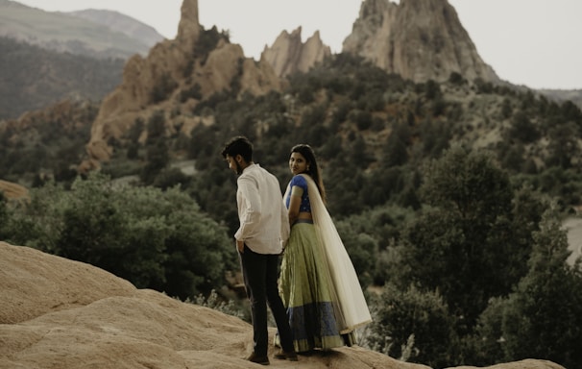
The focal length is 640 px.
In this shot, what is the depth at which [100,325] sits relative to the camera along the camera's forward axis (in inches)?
214

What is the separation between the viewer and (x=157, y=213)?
963 inches

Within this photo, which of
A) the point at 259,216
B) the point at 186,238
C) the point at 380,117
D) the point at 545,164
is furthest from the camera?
the point at 380,117

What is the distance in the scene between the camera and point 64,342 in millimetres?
4547

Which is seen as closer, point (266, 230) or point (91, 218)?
point (266, 230)

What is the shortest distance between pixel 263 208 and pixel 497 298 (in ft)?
62.1

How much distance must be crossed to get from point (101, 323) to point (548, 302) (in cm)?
1562

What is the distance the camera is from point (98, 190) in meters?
21.3

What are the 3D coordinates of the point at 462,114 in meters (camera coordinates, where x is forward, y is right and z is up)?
(59.47, 15.93, 6.47)

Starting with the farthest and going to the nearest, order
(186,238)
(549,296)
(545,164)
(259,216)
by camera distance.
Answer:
(545,164), (186,238), (549,296), (259,216)

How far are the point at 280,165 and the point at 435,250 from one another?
3602 cm

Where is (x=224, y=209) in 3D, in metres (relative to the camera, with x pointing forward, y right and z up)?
(42.69, -4.45, -1.70)

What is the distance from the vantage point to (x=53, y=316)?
555 cm

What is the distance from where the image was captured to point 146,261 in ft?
64.9

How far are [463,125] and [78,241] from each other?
43.7 metres

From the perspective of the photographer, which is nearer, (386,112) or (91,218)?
(91,218)

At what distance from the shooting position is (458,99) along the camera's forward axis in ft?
211

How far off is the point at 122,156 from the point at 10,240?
53374 millimetres

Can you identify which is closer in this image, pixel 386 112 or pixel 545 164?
pixel 545 164

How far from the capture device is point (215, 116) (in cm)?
7819

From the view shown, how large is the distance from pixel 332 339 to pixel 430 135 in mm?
51074

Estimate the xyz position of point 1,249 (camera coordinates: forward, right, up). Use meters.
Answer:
(6.49, -2.94, -0.66)

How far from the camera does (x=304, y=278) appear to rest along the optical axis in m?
5.91
